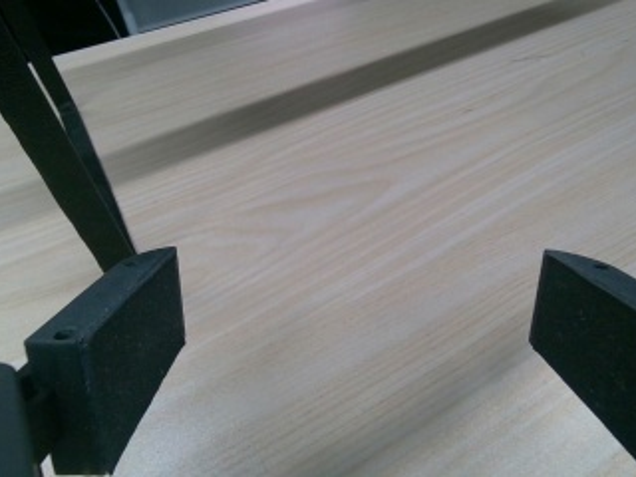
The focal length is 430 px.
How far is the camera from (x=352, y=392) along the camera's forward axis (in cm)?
16.4

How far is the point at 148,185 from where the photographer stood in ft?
0.859

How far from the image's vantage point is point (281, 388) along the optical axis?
16.7 centimetres

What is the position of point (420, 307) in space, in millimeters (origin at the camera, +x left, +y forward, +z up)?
(-45, 189, -30)

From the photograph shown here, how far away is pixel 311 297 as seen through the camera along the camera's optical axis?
196 millimetres

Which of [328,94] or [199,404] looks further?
[328,94]

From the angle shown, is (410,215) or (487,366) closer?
(487,366)

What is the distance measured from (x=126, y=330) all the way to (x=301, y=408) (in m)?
0.100

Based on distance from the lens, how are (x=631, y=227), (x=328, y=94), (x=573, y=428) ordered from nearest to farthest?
(x=573, y=428) → (x=631, y=227) → (x=328, y=94)

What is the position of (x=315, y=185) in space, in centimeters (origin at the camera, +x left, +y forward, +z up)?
(0.2, 25.3, 3.1)

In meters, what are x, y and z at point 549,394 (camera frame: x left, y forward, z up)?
(-0.085, 0.157, -0.057)

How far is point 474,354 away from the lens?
171 mm

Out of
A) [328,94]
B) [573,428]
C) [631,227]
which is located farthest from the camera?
[328,94]

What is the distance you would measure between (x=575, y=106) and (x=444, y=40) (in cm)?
13.9

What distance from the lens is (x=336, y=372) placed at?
0.170 m

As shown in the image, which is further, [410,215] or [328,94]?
[328,94]

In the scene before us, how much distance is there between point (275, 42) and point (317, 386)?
13.13 inches

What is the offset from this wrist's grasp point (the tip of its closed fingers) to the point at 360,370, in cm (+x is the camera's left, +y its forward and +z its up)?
(-0.7, 5.6, -4.4)

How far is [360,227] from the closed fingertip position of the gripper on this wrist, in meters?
0.114

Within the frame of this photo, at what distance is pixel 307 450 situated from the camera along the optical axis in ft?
0.491

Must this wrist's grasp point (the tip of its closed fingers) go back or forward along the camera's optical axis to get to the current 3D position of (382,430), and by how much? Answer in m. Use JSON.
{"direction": "forward", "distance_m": 0.039}

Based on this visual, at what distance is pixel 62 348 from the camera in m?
0.064

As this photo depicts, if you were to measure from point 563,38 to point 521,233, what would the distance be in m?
0.272

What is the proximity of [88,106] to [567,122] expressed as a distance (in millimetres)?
348

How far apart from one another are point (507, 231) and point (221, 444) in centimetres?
16.5

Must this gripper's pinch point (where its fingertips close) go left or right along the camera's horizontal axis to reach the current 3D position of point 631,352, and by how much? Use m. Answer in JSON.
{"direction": "right", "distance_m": 0.044}

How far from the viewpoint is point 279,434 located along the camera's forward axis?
15.4cm
